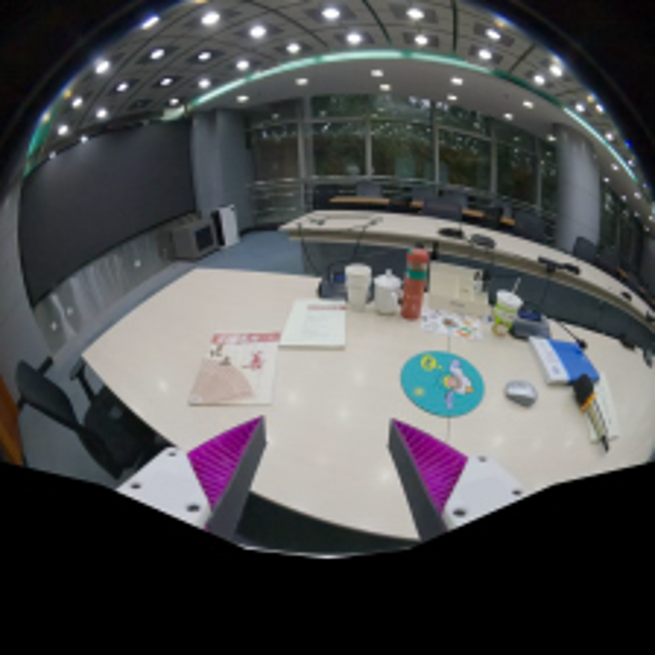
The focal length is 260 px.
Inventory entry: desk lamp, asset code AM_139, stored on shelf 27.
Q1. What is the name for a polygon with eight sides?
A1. A polygon with eight sides is called an octagon.

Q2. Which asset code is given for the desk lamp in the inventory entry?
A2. AM_139

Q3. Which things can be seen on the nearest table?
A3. There are magazines or booklets, cups, a bottle, a round mat, a computer mouse, a blue-and-white item and some stickers or printed paper.

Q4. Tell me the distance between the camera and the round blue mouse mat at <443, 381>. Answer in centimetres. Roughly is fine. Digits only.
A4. 57

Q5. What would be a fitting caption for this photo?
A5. A robot gripper reaches towards a cluttered table in a large meeting room.

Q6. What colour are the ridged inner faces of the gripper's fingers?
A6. They are bright purple or magenta.

